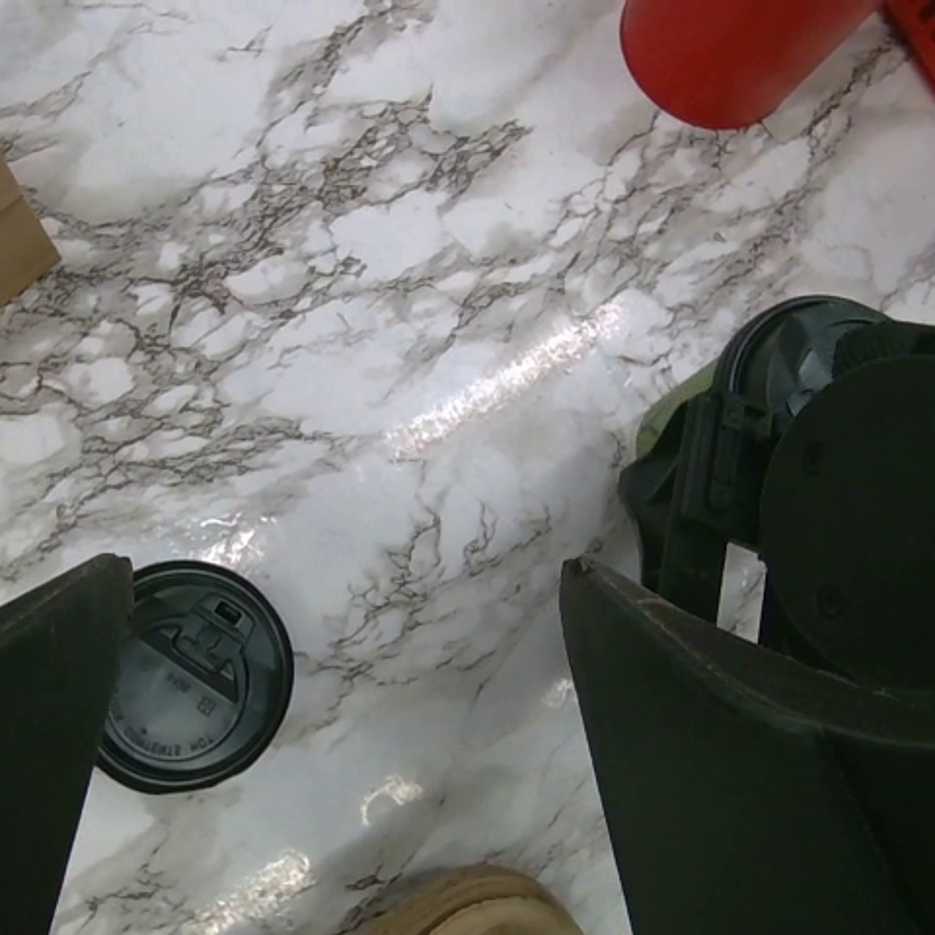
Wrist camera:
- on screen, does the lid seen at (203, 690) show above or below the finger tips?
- Below.
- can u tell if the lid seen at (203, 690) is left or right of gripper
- Left.
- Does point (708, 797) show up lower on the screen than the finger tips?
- Yes.
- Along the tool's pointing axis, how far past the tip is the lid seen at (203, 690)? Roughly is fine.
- Roughly 5 centimeters.
